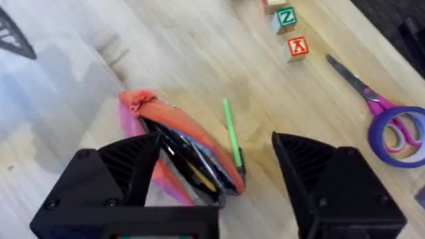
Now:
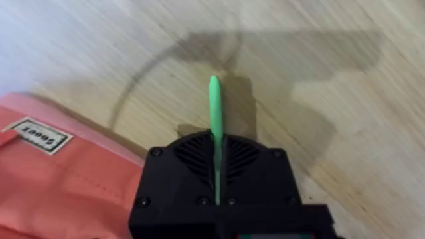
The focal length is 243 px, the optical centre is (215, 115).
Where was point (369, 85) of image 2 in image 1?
[320, 114]
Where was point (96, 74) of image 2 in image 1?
[189, 88]
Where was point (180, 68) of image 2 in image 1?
[230, 92]
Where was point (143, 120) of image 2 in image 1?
[206, 114]
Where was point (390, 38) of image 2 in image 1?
[329, 93]
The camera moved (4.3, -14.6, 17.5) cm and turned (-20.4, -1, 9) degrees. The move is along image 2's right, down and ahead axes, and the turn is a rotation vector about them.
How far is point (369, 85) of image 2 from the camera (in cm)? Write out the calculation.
Match in image 1: (320, 114)
Lens distortion: small
Corrected for the turn = (320, 114) rotated by (20.4, 1, -9) degrees = (325, 4)
Parallax in y = 4 - 85 = -81 px
Pixels from centre = 4 - 115 = -111 px
Depth = (focal length * move down - pixels from centre * move ahead) / parallax = (243 * (-14.6) - (-111) * 17.5) / (-81) = (-3547.8 - (-1942.5)) / (-81) = -1605.3 / (-81) = 19.8 cm
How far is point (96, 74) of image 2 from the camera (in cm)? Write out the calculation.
Match in image 1: (189, 88)
Lens distortion: small
Corrected for the turn = (189, 88) rotated by (20.4, 1, -9) degrees = (179, -2)
Parallax in x = 179 - 96 = 83 px
Pixels from centre = 179 - 215 = -36 px
Depth = (focal length * move right - pixels from centre * move ahead) / parallax = (243 * 4.3 - (-36) * 17.5) / 83 = (1044.9 - (-630)) / 83 = 1674.9 / 83 = 20.2 cm
